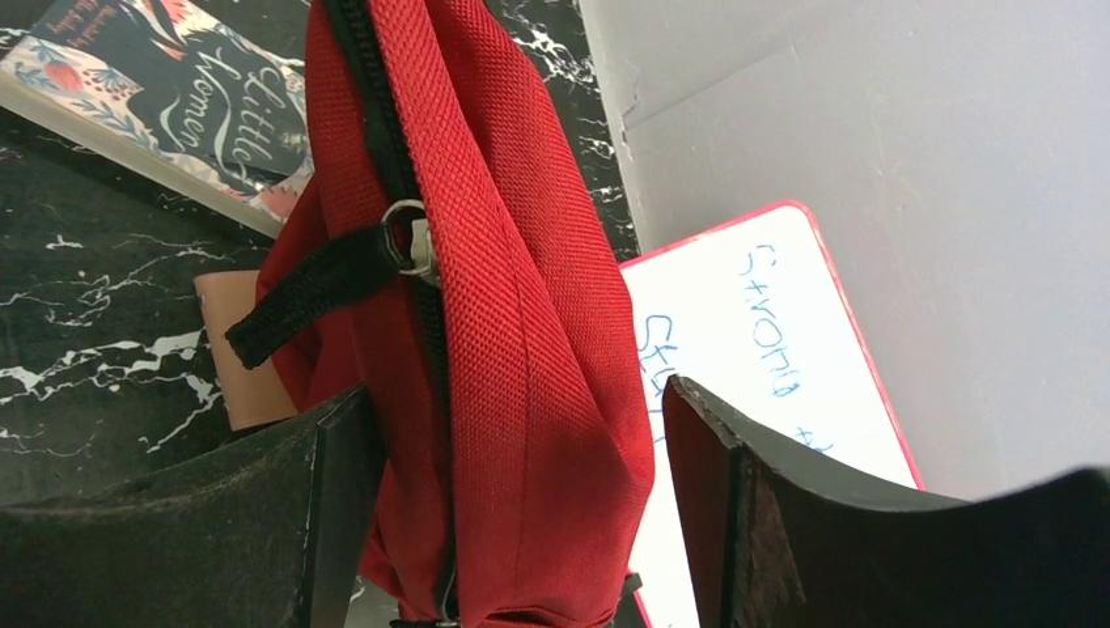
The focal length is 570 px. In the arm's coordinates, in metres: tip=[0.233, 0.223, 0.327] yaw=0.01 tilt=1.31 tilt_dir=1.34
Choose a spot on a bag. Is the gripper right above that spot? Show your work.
Bag: pixel (524, 329)
Going straight down, the gripper lands at: (526, 387)
Error right in the picture ≈ -0.026 m
Error up in the picture ≈ 0.002 m
Picture right, in the arm's axes = (cos(yaw), sin(yaw)) = (cos(0.01), sin(0.01)) = (1.000, 0.010)
Picture up, in the arm's axes = (-sin(yaw), cos(yaw)) = (-0.010, 1.000)
Move = error right * picture right + error up * picture up = -0.026 * (1.000, 0.010) + 0.002 * (-0.010, 1.000) = (-0.026, 0.002) m
Target = tip + move = (0.233, 0.223) + (-0.026, 0.002) = (0.207, 0.225) m
Distance to move = sqrt((-0.026)^2 + 0.002^2) = 0.026 m
Lined up (within 0.02 m)? 0.026 >= 0.02, so no
